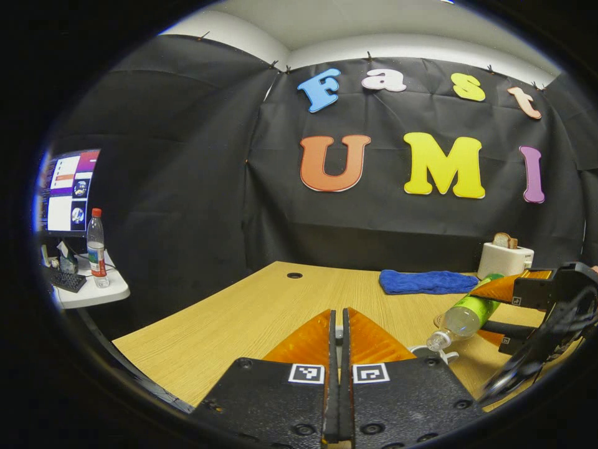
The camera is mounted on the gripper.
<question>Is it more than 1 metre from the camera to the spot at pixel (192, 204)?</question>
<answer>No</answer>
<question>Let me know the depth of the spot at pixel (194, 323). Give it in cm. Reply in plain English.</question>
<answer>The spot at pixel (194, 323) is at a depth of 31.3 centimetres.</answer>
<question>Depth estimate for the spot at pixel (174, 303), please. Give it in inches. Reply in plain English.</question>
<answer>Looking through the camera, the spot at pixel (174, 303) is about 26.7 inches away.</answer>
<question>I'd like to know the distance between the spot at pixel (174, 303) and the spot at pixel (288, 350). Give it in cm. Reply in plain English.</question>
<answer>The segment joining the spot at pixel (174, 303) and the spot at pixel (288, 350) has a length of 86.1 centimetres.</answer>
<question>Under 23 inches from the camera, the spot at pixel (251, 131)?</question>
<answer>No</answer>
